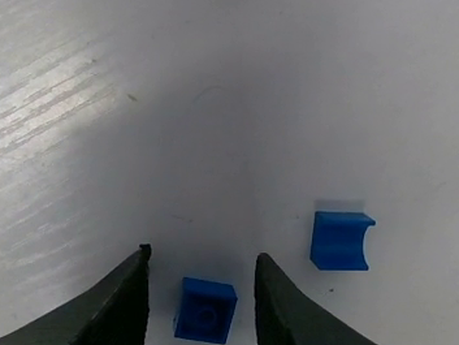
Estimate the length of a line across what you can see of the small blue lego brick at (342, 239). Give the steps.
Actual size ≈ 1.8 cm
Endpoints: (339, 270), (345, 212)
Size in the image = √((345 − 339)² + (270 − 212)²) = 58 px
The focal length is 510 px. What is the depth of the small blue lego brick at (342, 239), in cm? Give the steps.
Depth = focal length × actual size ÷ size in the image = 510 × 1.8 ÷ 58 = 15.8 cm
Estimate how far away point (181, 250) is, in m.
0.153
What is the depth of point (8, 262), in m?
0.146
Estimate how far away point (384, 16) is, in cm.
14.3
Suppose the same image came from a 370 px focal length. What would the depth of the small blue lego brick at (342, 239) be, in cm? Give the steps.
Depth = focal length × actual size ÷ size in the image = 370 × 1.8 ÷ 58 = 11.5 cm
